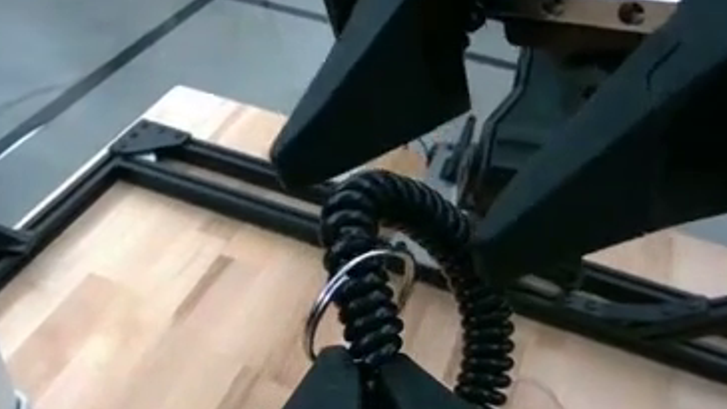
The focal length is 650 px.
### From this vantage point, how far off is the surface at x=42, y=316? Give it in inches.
19 in

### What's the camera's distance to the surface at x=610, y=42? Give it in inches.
6 in

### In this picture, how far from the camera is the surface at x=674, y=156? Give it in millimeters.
118 mm

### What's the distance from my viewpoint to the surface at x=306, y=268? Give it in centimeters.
57 cm

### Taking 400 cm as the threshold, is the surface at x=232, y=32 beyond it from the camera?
no

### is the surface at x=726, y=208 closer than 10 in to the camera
yes

